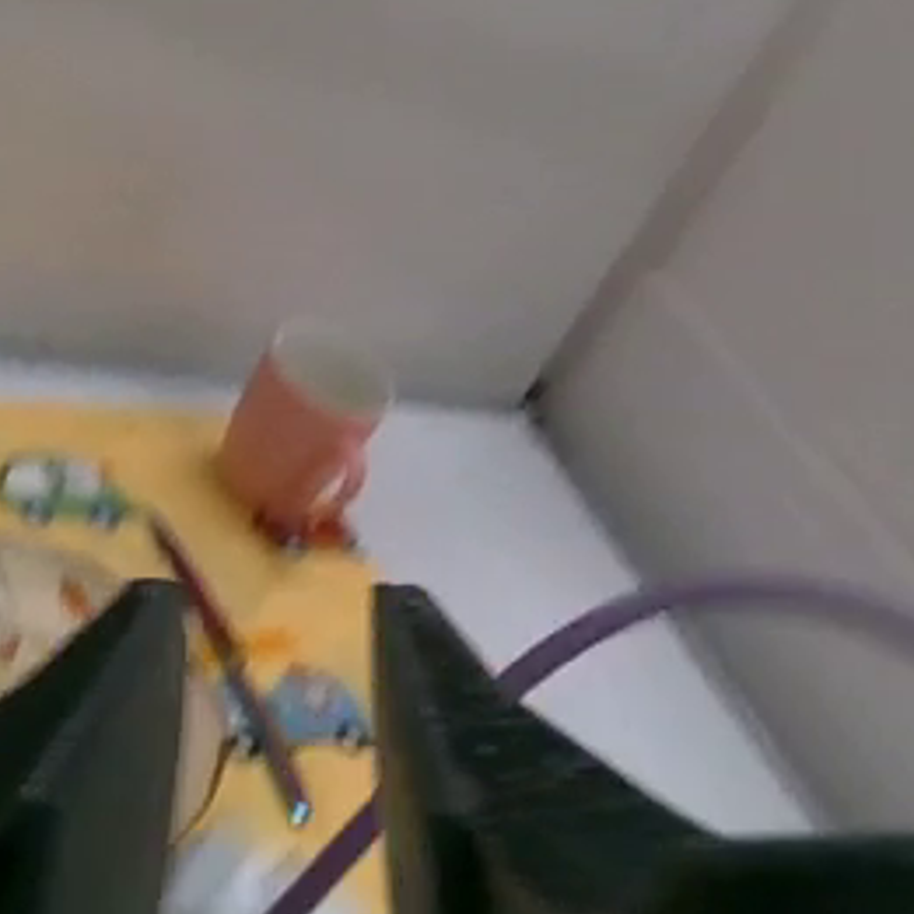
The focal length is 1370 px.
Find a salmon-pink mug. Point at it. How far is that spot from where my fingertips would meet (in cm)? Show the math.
Where the fingertips would meet: at (271, 607), depth: about 14.9 cm
Salmon-pink mug: at (320, 393), depth: about 85.0 cm
Ahead = object depth - fingertip depth = 85.0 - 14.9 = 70.1 cm
Right of the fingertips: about 0.3 cm
Down from the fingertips: about -5.6 cm
Straight-line distance = sqrt(ahead^2 + right^2 + down^2) = sqrt(70.1^2 + 0.3^2 + (-5.6)^2) = 70.3 cm
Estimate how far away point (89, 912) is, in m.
0.092
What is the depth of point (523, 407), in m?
1.198
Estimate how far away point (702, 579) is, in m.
1.055
